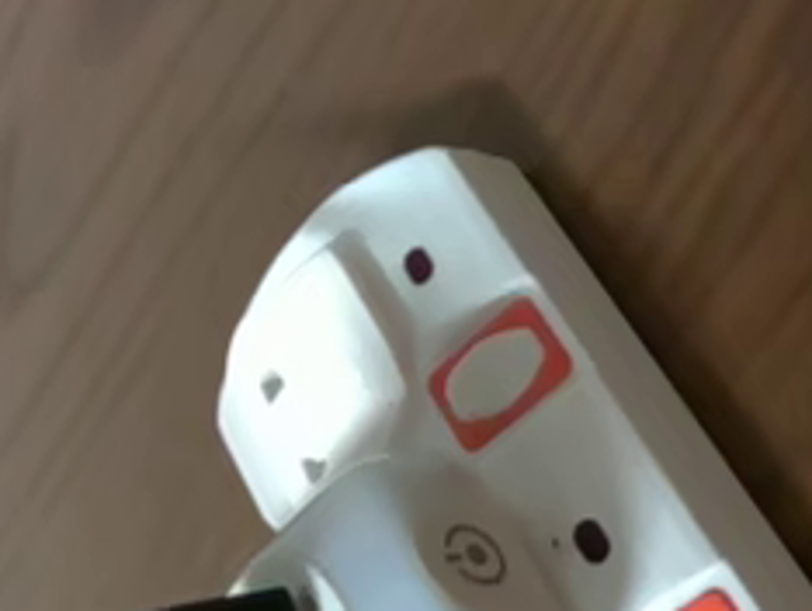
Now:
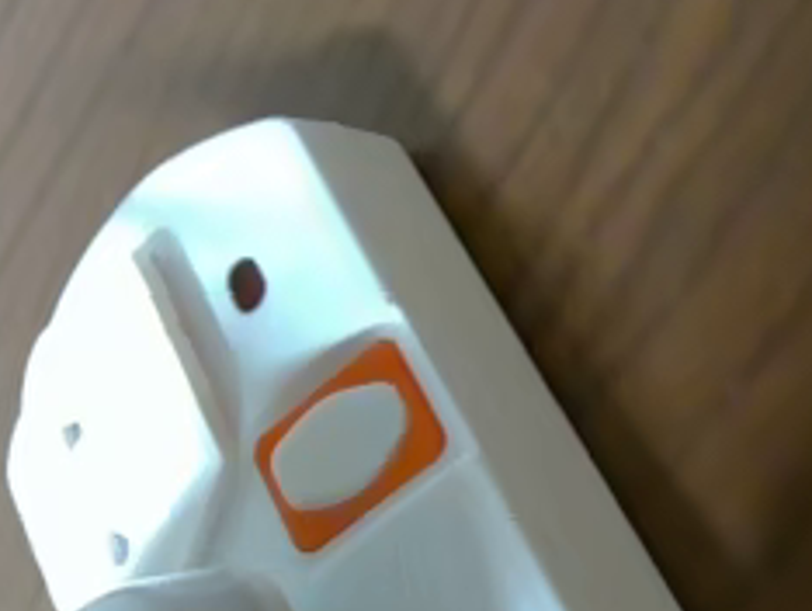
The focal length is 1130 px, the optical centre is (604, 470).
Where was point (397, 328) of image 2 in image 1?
[531, 289]
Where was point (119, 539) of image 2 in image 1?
[312, 463]
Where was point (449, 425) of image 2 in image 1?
[574, 355]
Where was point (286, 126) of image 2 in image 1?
[441, 152]
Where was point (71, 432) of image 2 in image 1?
[271, 386]
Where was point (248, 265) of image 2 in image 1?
[418, 252]
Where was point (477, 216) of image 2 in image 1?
[578, 215]
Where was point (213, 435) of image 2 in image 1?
[399, 372]
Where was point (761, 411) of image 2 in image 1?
[792, 336]
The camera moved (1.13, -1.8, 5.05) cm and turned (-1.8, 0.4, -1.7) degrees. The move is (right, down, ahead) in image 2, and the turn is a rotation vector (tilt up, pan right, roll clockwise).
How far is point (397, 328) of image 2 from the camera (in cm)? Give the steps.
Same point in image 1: (531, 289)
Lens distortion: small
Without the rotation = (531, 289) rotated by (1.8, -0.4, 1.7) degrees = (529, 250)
Disparity in x = 529 - 397 = 132 px
Pixels from centre = 529 - 604 = -75 px
Depth = (focal length * move right - pixels from centre * move ahead) / disparity = (1130 * 1.13 - (-75) * 5.05) / 132 = (1276.9 - (-378.75)) / 132 = 1655.65 / 132 = 12.5 cm
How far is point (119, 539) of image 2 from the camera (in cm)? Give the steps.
Same point in image 1: (312, 463)
Lens distortion: small
Without the rotation = (312, 463) rotated by (1.8, -0.4, 1.7) degrees = (304, 419)
Disparity in x = 304 - 119 = 185 px
Pixels from centre = 304 - 604 = -300 px
Depth = (focal length * move right - pixels from centre * move ahead) / disparity = (1130 * 1.13 - (-300) * 5.05) / 185 = (1276.9 - (-1515)) / 185 = 2791.9 / 185 = 15.1 cm
